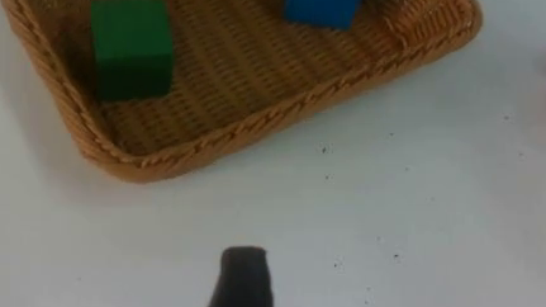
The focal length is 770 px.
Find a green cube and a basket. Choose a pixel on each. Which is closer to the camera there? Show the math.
Green cube: at (129, 27), depth: about 49.4 cm
Basket: at (252, 72), depth: about 54.9 cm
Depths: 49.4 < 54.9
Closer: green cube
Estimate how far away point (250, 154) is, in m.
0.524
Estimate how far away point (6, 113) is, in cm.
52.4
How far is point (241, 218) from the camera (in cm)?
49.6
